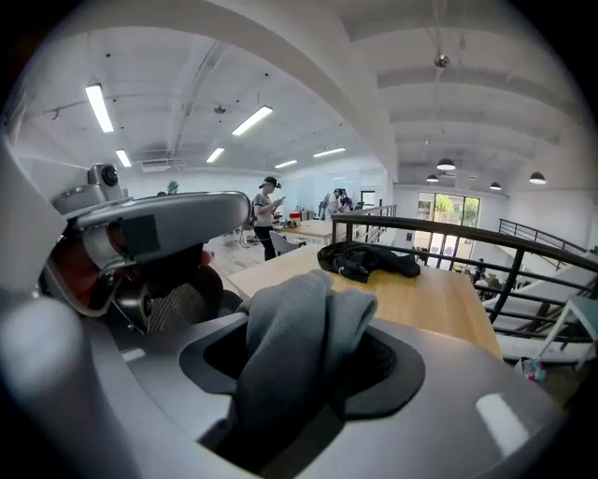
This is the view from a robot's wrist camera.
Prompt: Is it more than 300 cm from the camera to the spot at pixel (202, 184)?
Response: yes

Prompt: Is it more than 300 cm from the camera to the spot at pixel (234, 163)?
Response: yes

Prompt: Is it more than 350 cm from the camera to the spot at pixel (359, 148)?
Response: yes

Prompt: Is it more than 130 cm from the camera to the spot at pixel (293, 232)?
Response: yes

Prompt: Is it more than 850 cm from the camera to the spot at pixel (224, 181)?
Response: no

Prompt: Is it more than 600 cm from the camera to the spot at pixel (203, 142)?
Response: no

